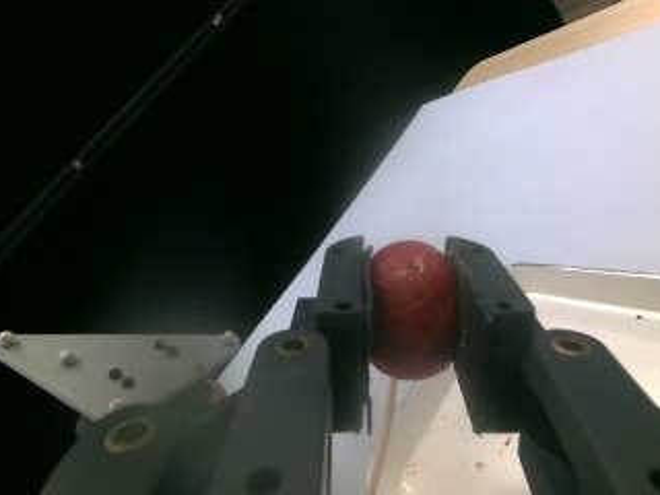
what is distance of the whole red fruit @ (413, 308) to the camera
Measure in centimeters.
8.8cm.
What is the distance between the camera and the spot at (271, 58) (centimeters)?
114.1cm.
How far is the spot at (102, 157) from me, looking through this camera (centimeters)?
103.3cm.
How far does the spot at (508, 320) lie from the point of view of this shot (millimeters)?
72mm.
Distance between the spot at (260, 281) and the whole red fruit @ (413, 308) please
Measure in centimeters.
107.9cm.
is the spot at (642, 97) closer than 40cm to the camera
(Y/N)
Y.
